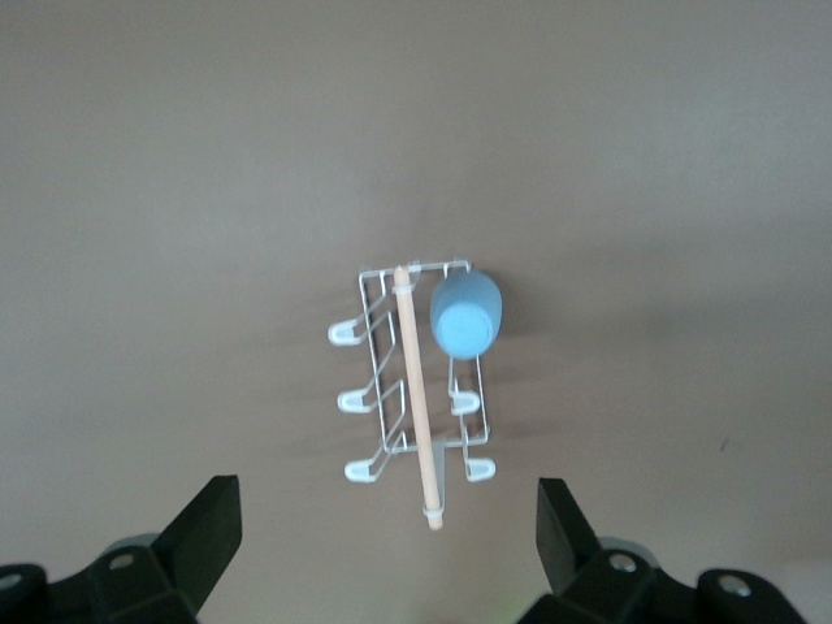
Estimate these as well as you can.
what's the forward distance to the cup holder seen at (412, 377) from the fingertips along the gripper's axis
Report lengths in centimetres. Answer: 29.1 centimetres.
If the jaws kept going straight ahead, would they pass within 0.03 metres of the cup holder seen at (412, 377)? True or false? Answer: True.
